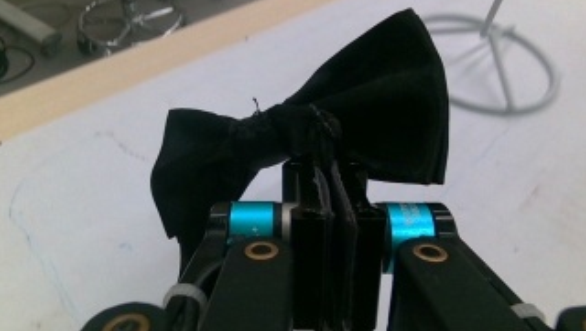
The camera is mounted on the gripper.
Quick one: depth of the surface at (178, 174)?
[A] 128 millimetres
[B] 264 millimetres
[A]
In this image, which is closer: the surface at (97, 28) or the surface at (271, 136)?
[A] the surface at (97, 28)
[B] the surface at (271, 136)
[B]
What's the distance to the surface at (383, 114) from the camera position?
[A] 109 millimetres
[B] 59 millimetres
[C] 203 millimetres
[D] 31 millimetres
[A]
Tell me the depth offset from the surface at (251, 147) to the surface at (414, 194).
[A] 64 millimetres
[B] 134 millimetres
[B]
